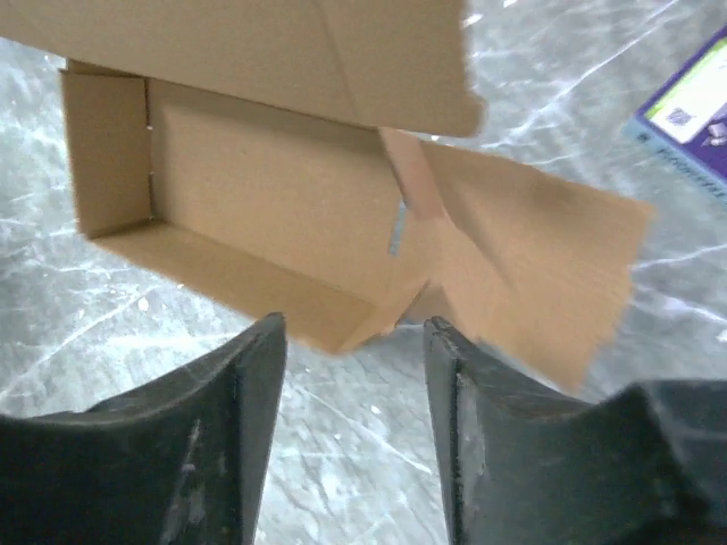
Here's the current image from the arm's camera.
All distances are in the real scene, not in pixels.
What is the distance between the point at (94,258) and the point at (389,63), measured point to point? roughly 0.280 meters
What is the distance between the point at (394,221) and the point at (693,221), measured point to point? roughly 0.185 meters
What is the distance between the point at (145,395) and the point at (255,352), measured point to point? roughly 0.031 meters
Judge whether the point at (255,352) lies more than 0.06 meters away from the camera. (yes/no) yes
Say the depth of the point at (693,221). roughly 0.263 meters
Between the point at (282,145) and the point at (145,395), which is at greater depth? the point at (282,145)
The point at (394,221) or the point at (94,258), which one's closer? the point at (394,221)
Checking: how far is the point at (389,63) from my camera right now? roughly 0.124 meters
